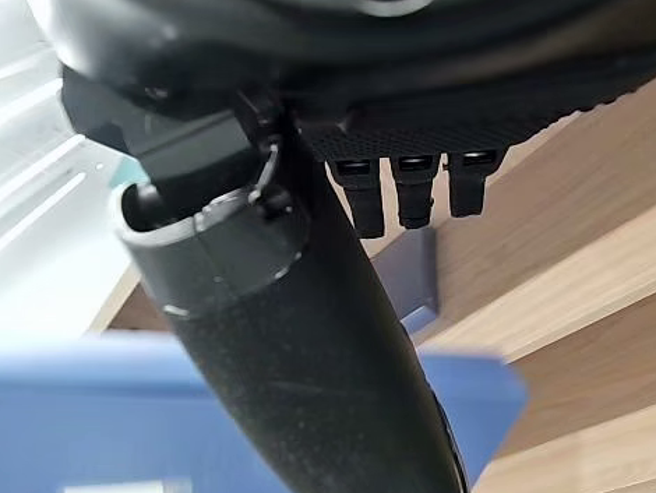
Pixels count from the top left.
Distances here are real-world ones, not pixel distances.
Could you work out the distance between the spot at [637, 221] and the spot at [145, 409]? 43.3 centimeters
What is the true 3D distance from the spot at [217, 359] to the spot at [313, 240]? 2.3 centimeters
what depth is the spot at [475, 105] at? 5.9 centimeters
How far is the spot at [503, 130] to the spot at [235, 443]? 16.0 centimeters
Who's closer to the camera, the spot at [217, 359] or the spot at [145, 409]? The spot at [217, 359]
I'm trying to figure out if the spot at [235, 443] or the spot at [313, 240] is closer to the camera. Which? The spot at [313, 240]
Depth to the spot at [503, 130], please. 6.9 centimeters
